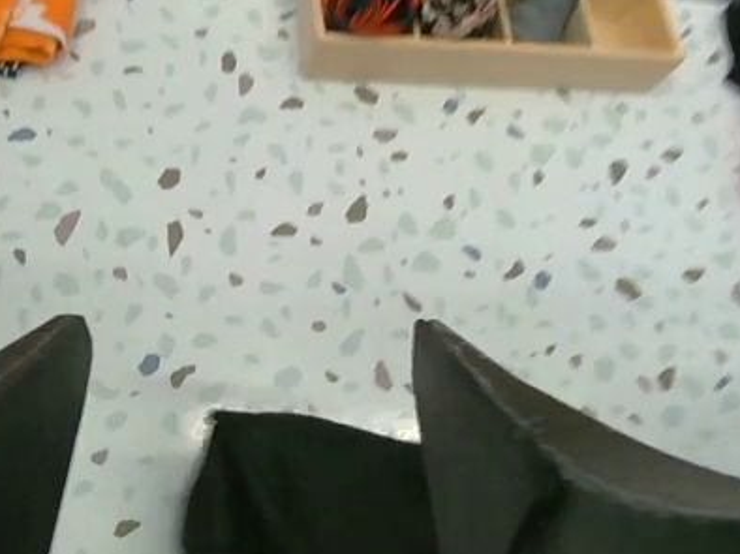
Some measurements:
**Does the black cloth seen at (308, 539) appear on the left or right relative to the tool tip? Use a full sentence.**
To reach the black cloth seen at (308, 539), the hand has to go right.

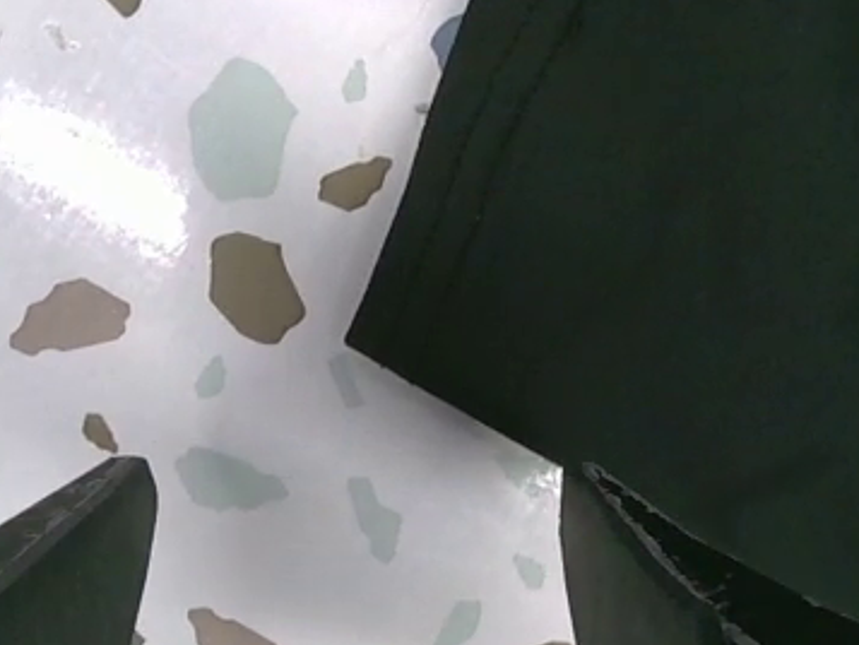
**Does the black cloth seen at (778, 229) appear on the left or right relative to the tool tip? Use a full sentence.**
To reach the black cloth seen at (778, 229), the hand has to go right.

